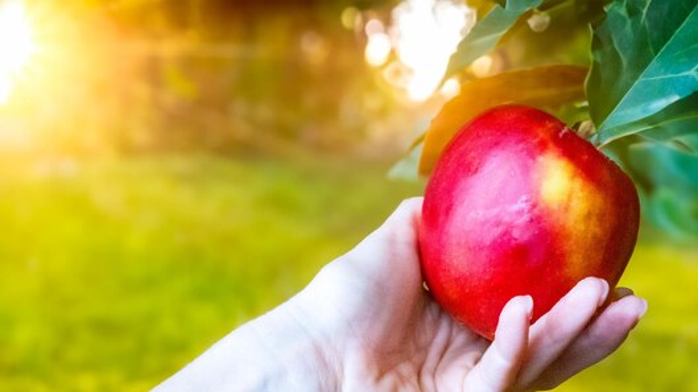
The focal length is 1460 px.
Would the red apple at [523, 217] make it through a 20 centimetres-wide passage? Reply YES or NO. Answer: YES.
